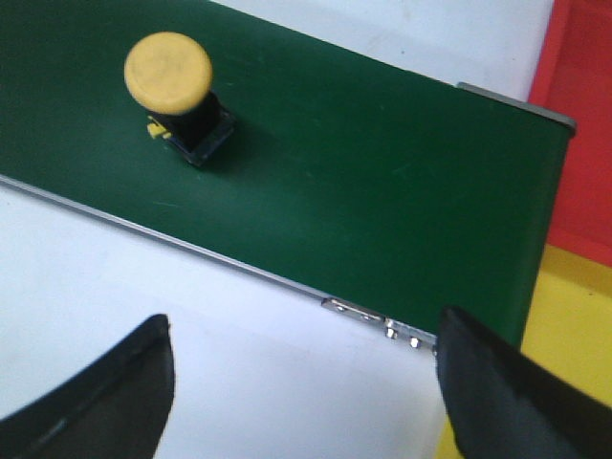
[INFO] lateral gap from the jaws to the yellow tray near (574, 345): right 18.2 centimetres
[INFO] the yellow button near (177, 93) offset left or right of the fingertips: left 5.7 centimetres
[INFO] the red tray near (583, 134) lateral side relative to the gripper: right
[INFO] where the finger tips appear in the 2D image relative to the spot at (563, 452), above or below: above
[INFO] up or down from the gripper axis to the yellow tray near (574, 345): down
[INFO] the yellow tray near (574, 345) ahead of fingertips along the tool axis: 17.8 centimetres
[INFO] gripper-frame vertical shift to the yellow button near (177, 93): up 5.0 centimetres
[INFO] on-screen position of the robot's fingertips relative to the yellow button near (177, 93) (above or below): below
